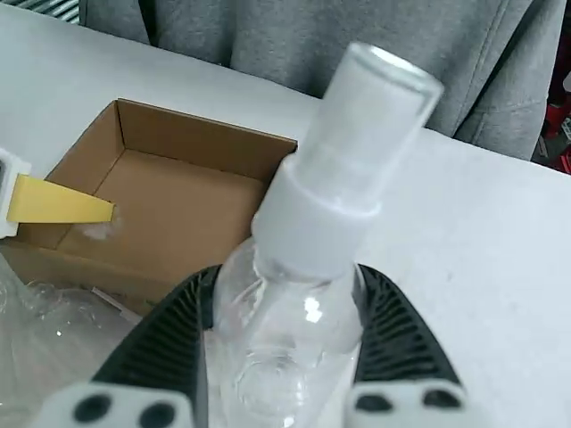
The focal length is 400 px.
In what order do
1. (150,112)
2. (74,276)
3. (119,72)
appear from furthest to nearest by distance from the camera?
(119,72)
(150,112)
(74,276)

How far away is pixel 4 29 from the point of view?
0.450 metres

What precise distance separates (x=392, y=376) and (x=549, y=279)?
0.341 meters

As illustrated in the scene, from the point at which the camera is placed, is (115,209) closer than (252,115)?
Yes

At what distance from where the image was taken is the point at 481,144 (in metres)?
0.502

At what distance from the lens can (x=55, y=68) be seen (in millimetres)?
428

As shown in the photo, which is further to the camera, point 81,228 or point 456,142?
point 456,142

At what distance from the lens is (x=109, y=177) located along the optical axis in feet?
1.154

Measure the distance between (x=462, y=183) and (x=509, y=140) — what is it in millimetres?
127

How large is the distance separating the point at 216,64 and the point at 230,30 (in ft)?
0.142

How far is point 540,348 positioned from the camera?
309 mm

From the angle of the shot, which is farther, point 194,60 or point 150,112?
point 194,60

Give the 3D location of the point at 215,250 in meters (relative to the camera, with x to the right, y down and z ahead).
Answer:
(-0.062, 0.029, 0.320)

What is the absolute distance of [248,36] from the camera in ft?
1.576

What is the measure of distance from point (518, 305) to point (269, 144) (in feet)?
0.806

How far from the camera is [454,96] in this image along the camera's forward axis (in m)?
0.478

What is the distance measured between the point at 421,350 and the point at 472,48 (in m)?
0.436

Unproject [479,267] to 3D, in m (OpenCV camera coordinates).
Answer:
(0.161, 0.046, 0.349)

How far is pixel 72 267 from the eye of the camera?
252 millimetres

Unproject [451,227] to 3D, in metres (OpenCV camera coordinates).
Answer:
(0.148, 0.013, 0.377)

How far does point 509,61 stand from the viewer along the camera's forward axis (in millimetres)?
442

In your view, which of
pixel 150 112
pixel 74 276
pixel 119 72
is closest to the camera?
pixel 74 276

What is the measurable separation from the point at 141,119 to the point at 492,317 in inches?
13.10
